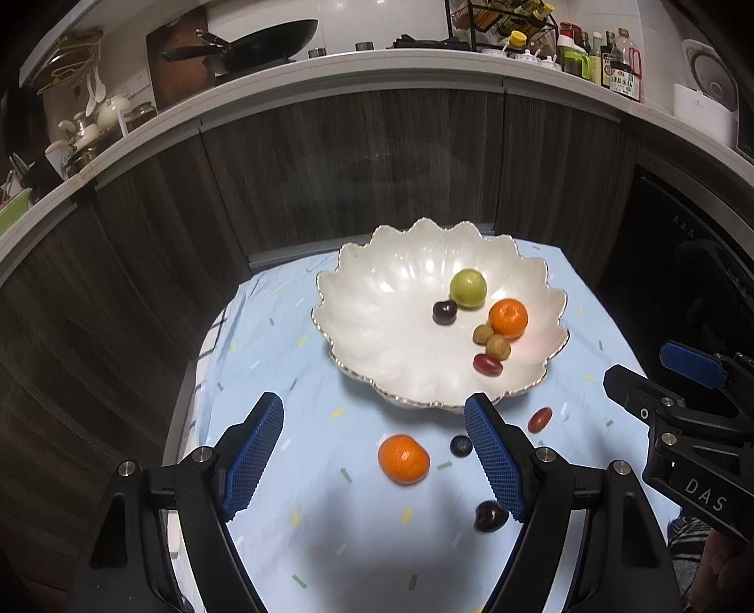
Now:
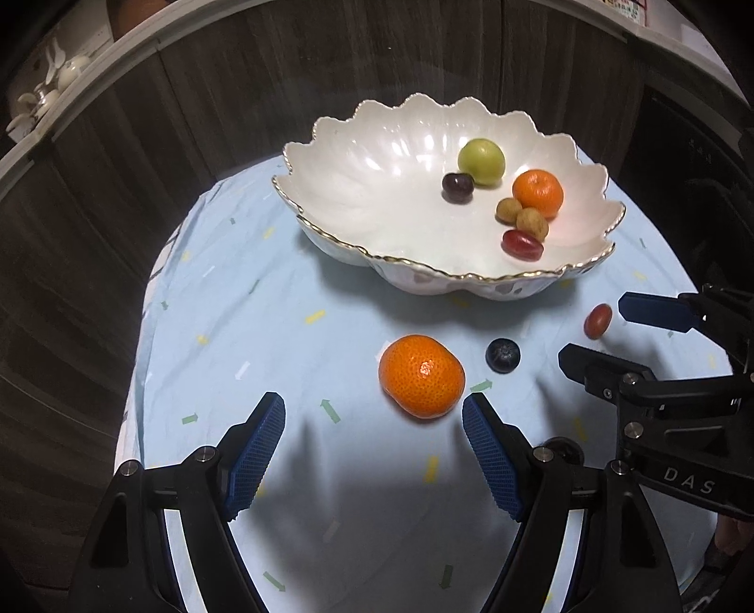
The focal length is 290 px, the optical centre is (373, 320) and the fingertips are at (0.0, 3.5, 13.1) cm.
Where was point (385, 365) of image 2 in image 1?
[381, 451]
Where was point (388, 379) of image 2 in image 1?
[382, 459]
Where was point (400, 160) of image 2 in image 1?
[407, 282]
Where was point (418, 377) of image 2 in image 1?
[400, 460]
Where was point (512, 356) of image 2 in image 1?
[466, 447]
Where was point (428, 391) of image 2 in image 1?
[405, 468]
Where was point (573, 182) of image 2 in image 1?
[538, 306]
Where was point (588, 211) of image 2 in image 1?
[544, 334]
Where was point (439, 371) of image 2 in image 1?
[413, 458]
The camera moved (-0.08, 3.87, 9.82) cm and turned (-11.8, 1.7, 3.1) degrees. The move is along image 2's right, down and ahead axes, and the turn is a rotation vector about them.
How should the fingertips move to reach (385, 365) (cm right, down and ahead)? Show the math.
In image 1: (381, 451)
Lens distortion: too large to triangulate
Estimated depth ≈ 14.0 cm
Right of the camera = (x - centre x) × depth / focal length = (385 - 373) × 14.0 / 290 = 0.6 cm
Down from the camera = (y - centre y) × depth / focal length = (365 - 320) × 14.0 / 290 = 2.2 cm
From the fingertips = (right, down, depth) - fingertips = (0.6, 2.2, 14.0) - (0.0, 3.5, 13.1) = (0.6, -1.3, 0.9) cm
Between the fingers? maybe
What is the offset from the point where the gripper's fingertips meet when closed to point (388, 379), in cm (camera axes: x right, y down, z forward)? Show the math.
In image 1: (382, 459)
Lens distortion: too large to triangulate
Estimated depth ≈ 13.7 cm
Right of the camera = (x - centre x) × depth / focal length = (388 - 373) × 13.7 / 290 = 0.7 cm
Down from the camera = (y - centre y) × depth / focal length = (379 - 320) × 13.7 / 290 = 2.8 cm
From the fingertips = (right, down, depth) - fingertips = (0.7, 2.8, 13.7) - (0.0, 3.5, 13.1) = (0.7, -0.7, 0.6) cm
Between the fingers? maybe
